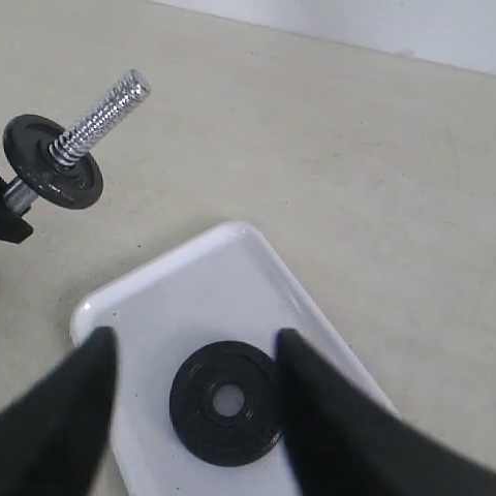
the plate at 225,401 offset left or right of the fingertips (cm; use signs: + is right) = 2
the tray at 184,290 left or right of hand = left
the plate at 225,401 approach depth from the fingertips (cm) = 23
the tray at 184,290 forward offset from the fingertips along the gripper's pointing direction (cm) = 32
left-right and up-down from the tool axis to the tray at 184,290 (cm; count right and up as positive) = [-1, -15]
